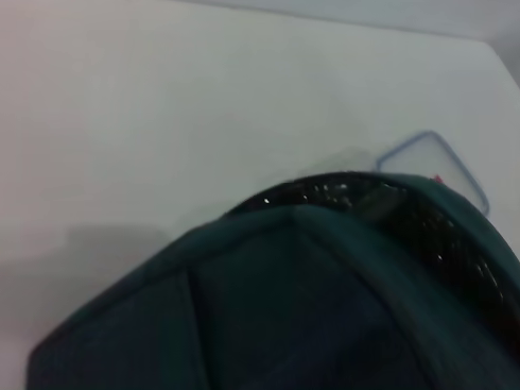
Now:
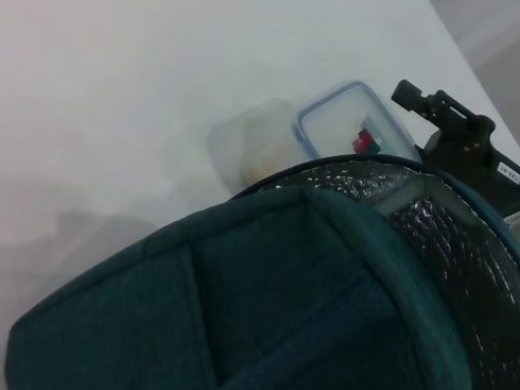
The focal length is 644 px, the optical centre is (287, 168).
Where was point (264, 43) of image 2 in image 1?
[345, 96]
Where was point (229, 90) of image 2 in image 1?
[314, 137]
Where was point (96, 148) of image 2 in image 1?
[203, 181]
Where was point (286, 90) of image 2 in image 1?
[364, 139]
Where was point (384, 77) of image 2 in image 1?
[456, 129]
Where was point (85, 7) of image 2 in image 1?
[197, 64]
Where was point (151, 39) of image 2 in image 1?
[249, 91]
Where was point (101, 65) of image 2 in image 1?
[208, 112]
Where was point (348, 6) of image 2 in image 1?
[423, 65]
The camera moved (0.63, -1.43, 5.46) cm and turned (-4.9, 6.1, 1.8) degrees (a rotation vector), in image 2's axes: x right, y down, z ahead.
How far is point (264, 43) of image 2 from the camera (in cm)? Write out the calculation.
Same point in image 1: (345, 96)
Lens distortion: small
Without the rotation = (345, 96) rotated by (4.9, -6.1, -1.8) degrees = (273, 39)
Disparity in x = 273 - 264 = 9 px, too small to triangulate
Depth by eye ~ 54.4 cm
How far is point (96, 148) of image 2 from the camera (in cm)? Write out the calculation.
Same point in image 1: (203, 181)
Lens distortion: small
Without the rotation = (203, 181) rotated by (4.9, -6.1, -1.8) degrees = (131, 129)
Disparity in x = 131 - 96 = 35 px
Pixels from centre = 131 - 287 = -156 px
Depth = (focal length * move right - pixels from centre * move ahead) / disparity = (644 * 0.63 - (-156) * 5.46) / 35 = (405.72 - (-851.76)) / 35 = 1257.48 / 35 = 35.9 cm
